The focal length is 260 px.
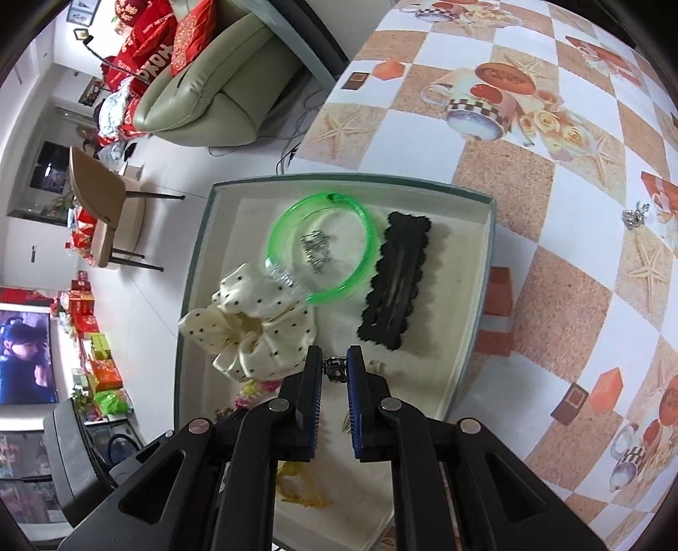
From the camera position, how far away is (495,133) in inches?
5.13

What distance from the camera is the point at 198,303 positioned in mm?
210

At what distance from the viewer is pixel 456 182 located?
0.472 ft

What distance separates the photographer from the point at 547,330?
11.3 centimetres

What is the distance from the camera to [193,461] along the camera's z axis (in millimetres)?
47

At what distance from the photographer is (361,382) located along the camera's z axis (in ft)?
0.286

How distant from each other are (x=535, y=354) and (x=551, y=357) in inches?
0.48

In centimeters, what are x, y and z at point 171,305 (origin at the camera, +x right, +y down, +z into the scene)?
(-89.0, 8.8, 124.8)

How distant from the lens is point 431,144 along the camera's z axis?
15.2cm

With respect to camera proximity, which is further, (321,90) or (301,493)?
(321,90)

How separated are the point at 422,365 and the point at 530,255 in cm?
9.4

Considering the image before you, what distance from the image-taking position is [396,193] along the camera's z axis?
141 mm

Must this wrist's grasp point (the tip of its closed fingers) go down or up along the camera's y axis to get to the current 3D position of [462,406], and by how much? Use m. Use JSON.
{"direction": "down", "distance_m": 0.034}

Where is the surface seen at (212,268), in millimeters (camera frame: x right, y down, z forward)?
(-107, -19, 216)

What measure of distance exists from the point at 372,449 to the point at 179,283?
1422 millimetres

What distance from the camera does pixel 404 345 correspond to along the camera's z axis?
149 mm

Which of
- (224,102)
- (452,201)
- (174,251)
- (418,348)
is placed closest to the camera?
(452,201)

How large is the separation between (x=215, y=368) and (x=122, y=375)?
2393 mm

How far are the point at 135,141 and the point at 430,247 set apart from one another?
3.763 m

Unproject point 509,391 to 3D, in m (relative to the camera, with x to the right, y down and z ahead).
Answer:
(0.106, 0.061, 0.120)

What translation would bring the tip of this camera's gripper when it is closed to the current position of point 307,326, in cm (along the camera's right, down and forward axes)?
(-1.8, -1.2, 4.1)

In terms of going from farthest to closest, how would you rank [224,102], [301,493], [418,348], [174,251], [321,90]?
[174,251] > [321,90] > [224,102] > [301,493] > [418,348]

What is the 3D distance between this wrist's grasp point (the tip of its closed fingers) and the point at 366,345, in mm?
36

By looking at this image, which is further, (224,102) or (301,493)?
(224,102)

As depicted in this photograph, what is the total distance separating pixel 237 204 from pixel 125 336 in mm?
2169

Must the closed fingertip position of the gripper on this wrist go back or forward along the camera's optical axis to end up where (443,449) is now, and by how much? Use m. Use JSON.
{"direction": "back", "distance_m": 0.069}
